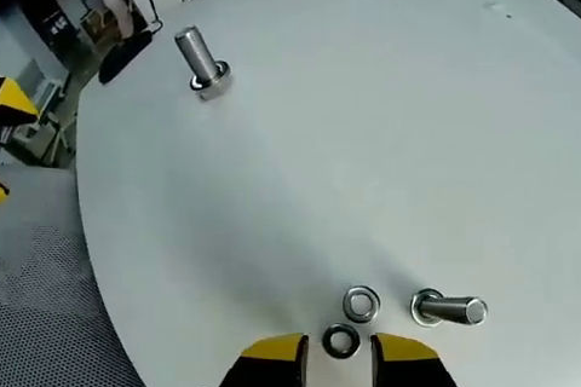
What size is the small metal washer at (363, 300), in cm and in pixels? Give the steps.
True size ~ 1.9 cm
Endpoints: (347, 317), (373, 291)
Size in the image = sqrt((373 - 347)**2 + (317 - 291)**2) = 37 px
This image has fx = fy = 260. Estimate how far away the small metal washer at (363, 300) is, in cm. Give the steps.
Distance from the camera = focal length * true size / size in the image = 260 * 1.9 / 37 = 13.4 cm
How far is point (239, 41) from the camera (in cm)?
20.7
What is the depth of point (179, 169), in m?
0.163
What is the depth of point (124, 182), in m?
0.168
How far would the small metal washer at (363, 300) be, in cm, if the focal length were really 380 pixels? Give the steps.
Distance from the camera = focal length * true size / size in the image = 380 * 1.9 / 37 = 19.5 cm
